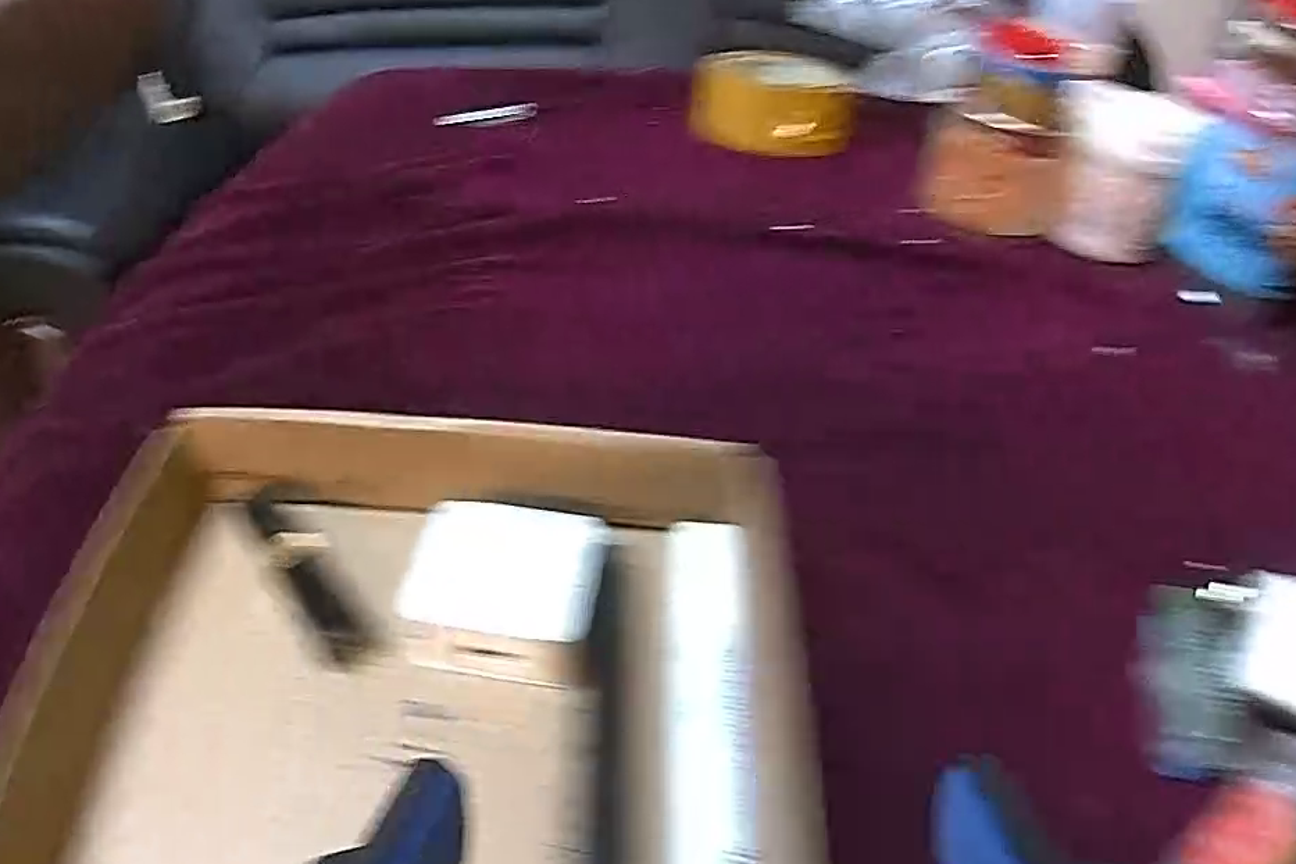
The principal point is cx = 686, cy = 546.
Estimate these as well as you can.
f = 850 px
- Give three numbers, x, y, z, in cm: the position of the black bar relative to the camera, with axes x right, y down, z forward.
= (-2.4, 5.6, 21.6)
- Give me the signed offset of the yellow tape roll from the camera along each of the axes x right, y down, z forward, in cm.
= (5.2, -30.2, 51.0)
